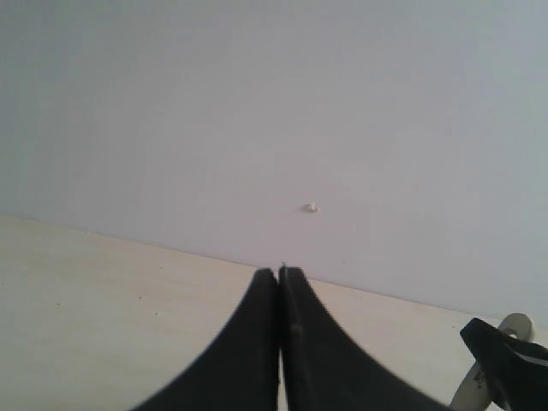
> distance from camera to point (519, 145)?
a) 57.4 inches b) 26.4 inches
b) 26.4 inches
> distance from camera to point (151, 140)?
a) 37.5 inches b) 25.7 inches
b) 25.7 inches
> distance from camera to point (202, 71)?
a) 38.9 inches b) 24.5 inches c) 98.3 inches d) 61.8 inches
b) 24.5 inches
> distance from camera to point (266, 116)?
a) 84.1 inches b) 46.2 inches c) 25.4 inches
c) 25.4 inches
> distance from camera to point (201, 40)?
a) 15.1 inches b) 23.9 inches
b) 23.9 inches
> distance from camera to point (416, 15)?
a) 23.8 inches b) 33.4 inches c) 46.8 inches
a) 23.8 inches
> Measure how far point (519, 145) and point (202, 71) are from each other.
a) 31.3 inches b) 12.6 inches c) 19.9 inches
c) 19.9 inches
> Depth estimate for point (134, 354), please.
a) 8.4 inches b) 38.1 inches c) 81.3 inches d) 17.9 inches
d) 17.9 inches
